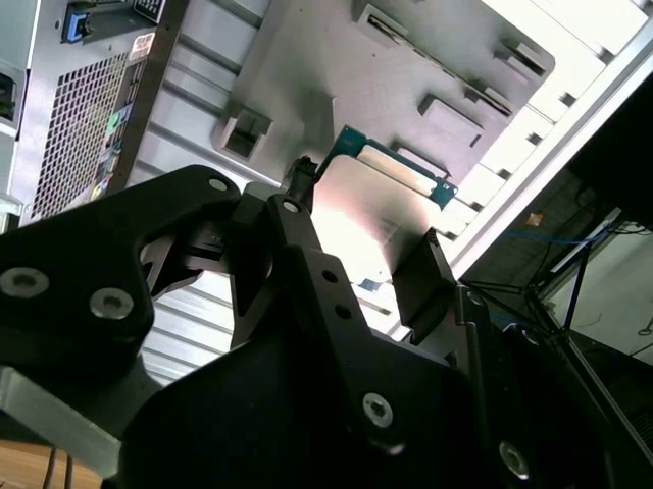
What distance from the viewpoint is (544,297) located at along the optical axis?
1364mm

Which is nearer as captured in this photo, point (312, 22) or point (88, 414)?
point (88, 414)

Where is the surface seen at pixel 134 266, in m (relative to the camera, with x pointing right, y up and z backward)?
(-0.035, -0.005, -0.074)

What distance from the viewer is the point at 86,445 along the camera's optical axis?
0.199 feet

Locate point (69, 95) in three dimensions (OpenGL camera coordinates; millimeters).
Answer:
(-135, 78, -212)

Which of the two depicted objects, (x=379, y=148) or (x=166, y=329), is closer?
(x=379, y=148)

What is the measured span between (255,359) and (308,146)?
301 millimetres

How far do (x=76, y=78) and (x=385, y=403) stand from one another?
0.231 meters

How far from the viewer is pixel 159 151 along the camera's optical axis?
35.5 centimetres

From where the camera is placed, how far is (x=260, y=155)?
0.359m

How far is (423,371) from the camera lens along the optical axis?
85mm

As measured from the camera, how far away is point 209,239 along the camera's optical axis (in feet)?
0.354

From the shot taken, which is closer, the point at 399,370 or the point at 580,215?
the point at 399,370

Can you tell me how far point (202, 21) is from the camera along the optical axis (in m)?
0.298

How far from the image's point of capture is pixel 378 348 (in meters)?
0.078

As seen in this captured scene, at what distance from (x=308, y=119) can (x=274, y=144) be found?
37 mm

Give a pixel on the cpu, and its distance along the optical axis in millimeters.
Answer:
[357, 218], 147 millimeters

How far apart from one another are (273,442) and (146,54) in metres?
0.318
